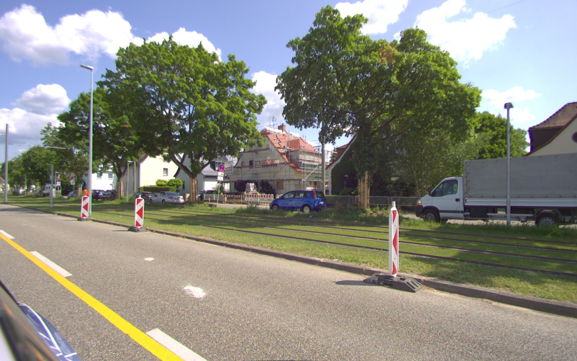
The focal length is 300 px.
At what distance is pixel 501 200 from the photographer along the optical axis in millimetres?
11967

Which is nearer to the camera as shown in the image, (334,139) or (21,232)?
(21,232)

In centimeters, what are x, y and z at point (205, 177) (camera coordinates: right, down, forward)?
(-1295, -31, 4955)

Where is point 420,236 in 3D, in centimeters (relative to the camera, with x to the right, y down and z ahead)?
(446, 179, 979)

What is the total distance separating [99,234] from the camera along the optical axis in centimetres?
1021

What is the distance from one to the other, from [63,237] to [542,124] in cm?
3118

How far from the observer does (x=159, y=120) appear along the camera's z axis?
2348 cm

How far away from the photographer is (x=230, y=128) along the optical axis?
2504cm

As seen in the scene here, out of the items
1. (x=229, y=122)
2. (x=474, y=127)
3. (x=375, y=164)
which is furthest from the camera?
(x=229, y=122)

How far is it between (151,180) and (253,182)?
3139cm

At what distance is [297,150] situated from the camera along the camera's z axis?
3854 cm

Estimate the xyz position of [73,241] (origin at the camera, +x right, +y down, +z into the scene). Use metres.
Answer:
(-6.02, 1.72, 8.58)

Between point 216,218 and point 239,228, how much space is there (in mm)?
4680

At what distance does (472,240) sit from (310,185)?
3081cm

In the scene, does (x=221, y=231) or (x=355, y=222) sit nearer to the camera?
(x=221, y=231)

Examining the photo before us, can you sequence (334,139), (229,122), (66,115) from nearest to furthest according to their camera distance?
(334,139) → (229,122) → (66,115)

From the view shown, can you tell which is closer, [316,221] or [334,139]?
[316,221]

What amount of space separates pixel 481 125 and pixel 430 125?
8.38ft

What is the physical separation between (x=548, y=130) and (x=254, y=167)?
97.5ft

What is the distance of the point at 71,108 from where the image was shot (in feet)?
114

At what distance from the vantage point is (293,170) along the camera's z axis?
3704 centimetres

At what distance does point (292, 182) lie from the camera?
3706 cm

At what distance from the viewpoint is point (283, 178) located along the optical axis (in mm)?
37917
